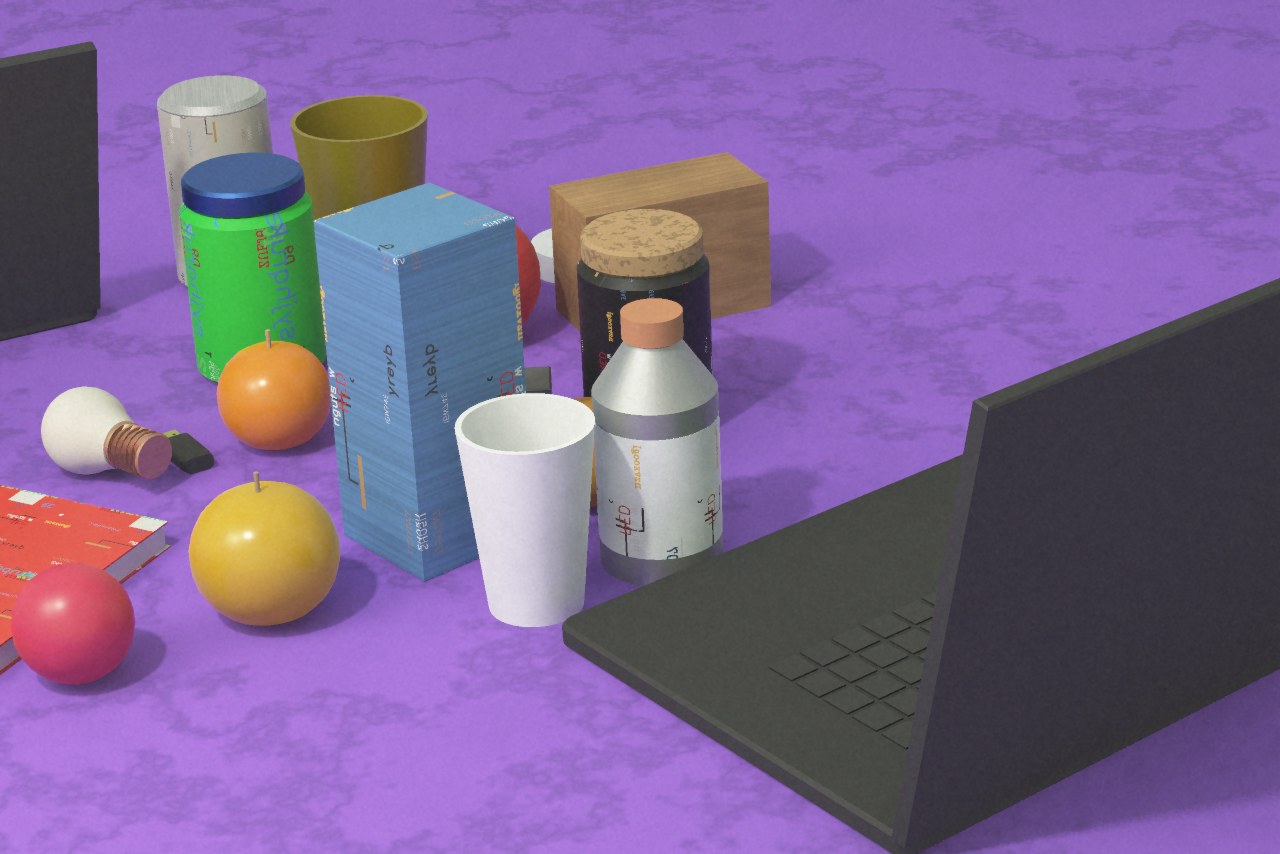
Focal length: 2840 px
**Hey, which is nearer the camera, the USB stick located at (189, 453) or the ball located at (73, 623)?**
the ball

**In this picture, how far from the camera is the box located at (415, 362)? [cm] Roughly is fine. Spell it out.**
one hundred thirty-six centimetres

**is the spot at (644, 47) nearer to camera compared to the spot at (662, 492)**
no

**Depth to the cup located at (529, 502), please. [cm] Roughly is fine. Spell it out.**
one hundred thirty-two centimetres

**Work out how far the spot at (103, 187) is from the camera's viewpoint. [cm] Roughly is fine. Spell it out.**
one hundred ninety-two centimetres

**What depth would a depth sensor at the camera report for the spot at (1167, 421)? [cm] Roughly is fine. Spell it out.**
one hundred twelve centimetres

**how far is it the spot at (662, 492) to the box located at (415, 362)
[cm] Roughly is fine. Spell it out.**
thirteen centimetres

**Depth of the spot at (919, 651) from the viewer? [cm] Roughly is fine. Spell it out.**
one hundred thirty centimetres

